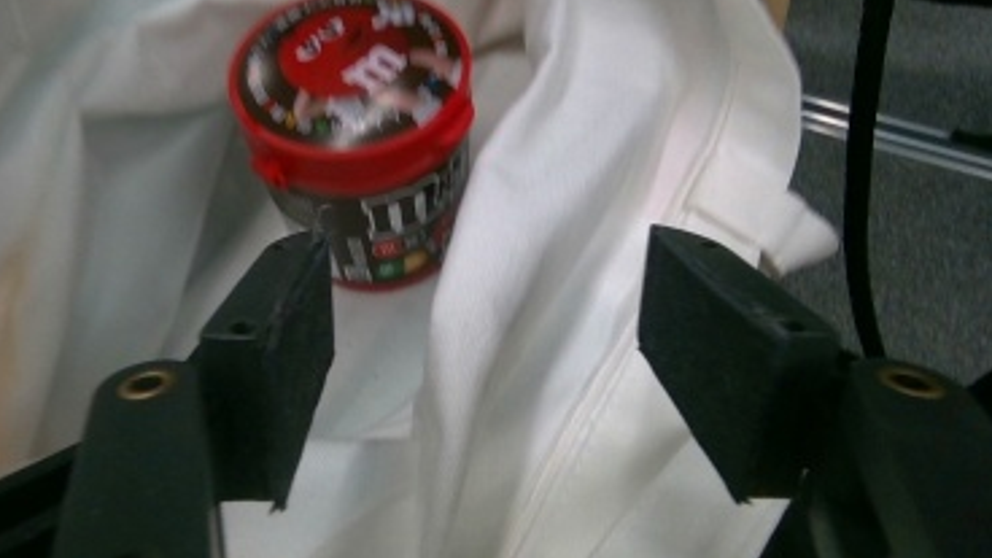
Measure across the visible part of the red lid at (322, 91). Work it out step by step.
Real span: about 6.0 cm
Edges: (230, 91), (467, 91)
Span in the image = 467 - 230 = 237 px
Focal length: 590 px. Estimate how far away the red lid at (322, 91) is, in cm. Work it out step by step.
Depth = focal length * real span / span in the image = 590 * 6.0 / 237 = 14.9 cm
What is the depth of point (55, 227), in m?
0.143
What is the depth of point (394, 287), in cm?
19.6
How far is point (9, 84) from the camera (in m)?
0.130
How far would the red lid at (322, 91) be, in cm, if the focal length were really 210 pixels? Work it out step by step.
Depth = focal length * real span / span in the image = 210 * 6.0 / 237 = 5.3 cm
